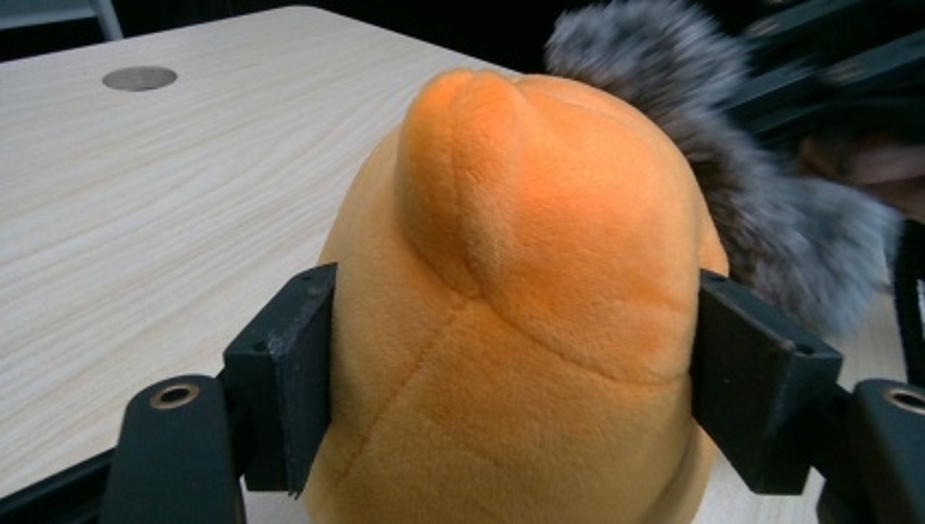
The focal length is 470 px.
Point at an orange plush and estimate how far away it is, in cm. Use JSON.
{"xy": [522, 245], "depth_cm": 7.0}
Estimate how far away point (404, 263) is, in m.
0.077
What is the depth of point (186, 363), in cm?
18.2
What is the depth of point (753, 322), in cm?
7.4
